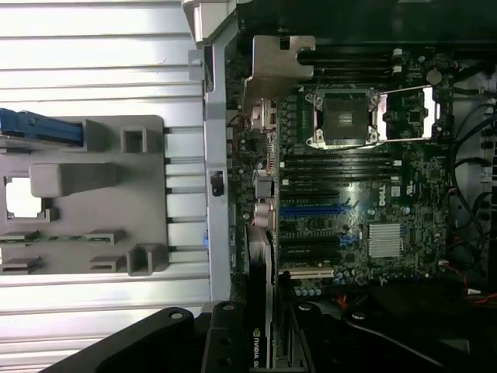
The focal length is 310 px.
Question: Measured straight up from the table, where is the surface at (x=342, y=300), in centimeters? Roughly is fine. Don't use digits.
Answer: four centimetres

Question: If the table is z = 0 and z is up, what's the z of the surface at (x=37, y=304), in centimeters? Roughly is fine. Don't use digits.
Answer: zero centimetres

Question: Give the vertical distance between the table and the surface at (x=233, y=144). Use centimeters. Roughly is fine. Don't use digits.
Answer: two centimetres

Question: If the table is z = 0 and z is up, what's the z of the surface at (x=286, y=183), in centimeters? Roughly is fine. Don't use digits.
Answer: three centimetres

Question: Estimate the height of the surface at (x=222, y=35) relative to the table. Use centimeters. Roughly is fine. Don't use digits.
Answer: fifteen centimetres

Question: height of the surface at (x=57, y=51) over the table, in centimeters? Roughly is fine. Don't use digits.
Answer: zero centimetres

